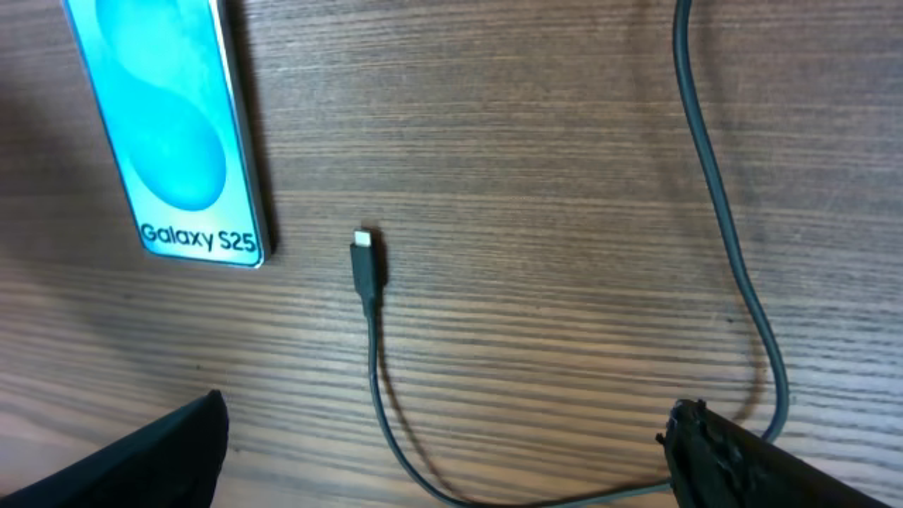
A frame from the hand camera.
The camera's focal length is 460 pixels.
If I'm the end effector, what's the offset to the phone at x=155, y=43 from my fingertips?

left 4.4 in / up 2.8 in / forward 4.7 in

